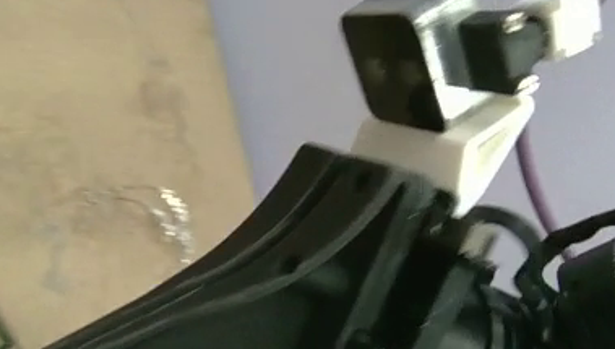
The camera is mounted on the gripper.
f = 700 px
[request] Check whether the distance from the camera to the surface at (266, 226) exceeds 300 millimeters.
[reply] No.
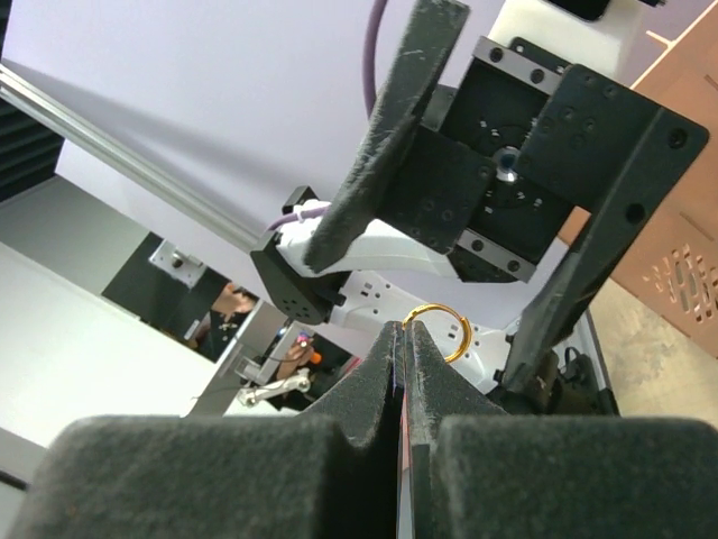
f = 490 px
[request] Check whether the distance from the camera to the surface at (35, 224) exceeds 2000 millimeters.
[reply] Yes.
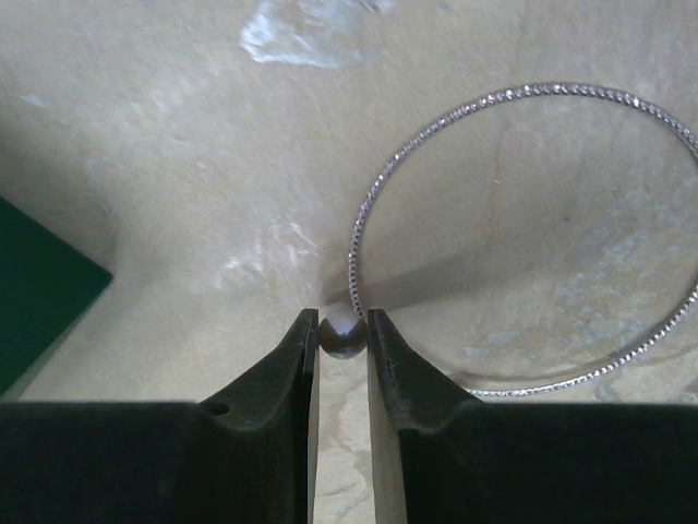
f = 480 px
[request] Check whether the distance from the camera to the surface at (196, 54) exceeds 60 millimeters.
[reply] Yes.
